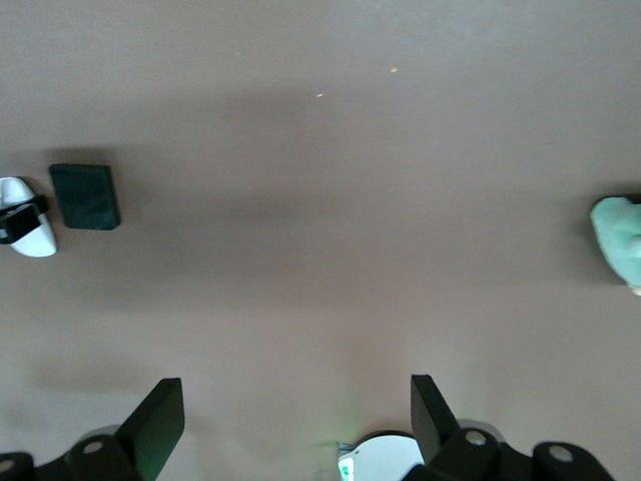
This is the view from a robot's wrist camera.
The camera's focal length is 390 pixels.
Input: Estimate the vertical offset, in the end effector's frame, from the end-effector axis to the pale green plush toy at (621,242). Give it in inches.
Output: Moving 1.2 in up aligns it.
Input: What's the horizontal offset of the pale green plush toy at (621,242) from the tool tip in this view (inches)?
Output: 12.9 in right, more or less.
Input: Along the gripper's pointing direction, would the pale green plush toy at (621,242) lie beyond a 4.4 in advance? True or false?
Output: True
